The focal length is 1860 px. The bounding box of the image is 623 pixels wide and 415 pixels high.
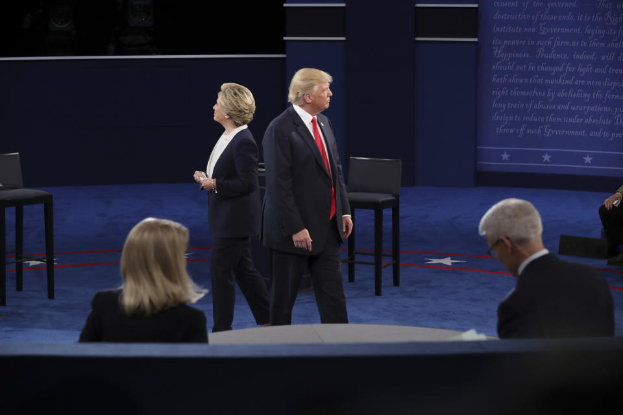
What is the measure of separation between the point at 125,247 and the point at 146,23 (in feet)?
64.1

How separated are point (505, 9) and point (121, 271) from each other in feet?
56.4

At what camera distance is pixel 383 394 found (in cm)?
421

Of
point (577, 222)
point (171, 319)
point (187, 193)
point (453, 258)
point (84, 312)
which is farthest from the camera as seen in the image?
point (187, 193)

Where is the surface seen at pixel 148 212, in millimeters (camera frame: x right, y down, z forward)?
(-1744, 52, 19937)

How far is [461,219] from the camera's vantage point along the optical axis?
19.0m

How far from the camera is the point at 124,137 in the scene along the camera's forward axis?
2345 cm

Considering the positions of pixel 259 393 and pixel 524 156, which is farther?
pixel 524 156

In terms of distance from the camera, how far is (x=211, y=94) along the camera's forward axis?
23656 mm

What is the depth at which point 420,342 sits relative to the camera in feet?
13.9

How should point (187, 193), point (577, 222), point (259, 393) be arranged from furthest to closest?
1. point (187, 193)
2. point (577, 222)
3. point (259, 393)

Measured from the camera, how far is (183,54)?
26.2m

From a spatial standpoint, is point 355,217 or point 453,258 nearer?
point 453,258

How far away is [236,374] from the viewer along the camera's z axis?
4117 mm

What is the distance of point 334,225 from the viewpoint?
975cm

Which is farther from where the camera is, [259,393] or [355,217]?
[355,217]

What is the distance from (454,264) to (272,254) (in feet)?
18.0

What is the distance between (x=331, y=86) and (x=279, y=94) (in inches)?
43.3

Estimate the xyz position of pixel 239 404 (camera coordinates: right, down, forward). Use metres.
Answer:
(-0.16, 0.45, 4.22)

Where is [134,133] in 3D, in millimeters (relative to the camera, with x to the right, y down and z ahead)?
(-2234, -939, 23484)

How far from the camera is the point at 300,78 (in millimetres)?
9453

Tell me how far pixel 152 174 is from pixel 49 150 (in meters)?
1.40

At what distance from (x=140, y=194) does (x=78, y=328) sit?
1047 centimetres
